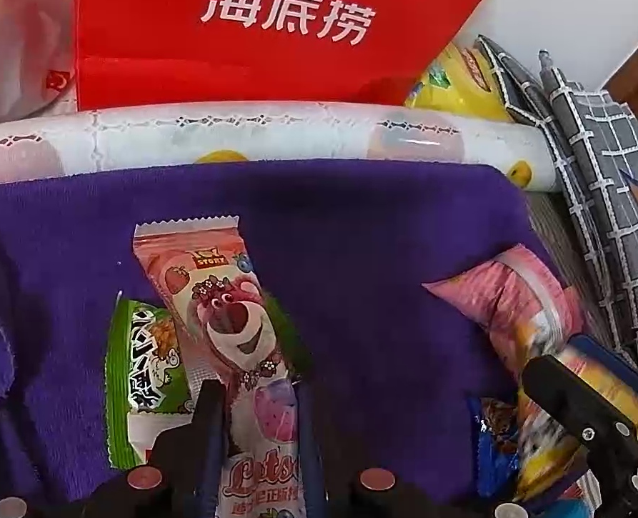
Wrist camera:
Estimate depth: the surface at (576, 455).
approximately 14.6 cm
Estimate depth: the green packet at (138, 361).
approximately 14.5 cm
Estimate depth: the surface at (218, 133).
approximately 20.5 cm
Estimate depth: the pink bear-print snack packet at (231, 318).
approximately 11.1 cm
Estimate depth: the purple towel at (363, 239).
approximately 25.2 cm
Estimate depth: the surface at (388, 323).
approximately 23.1 cm
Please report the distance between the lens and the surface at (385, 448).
approximately 19.3 cm
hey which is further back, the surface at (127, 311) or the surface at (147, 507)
the surface at (127, 311)
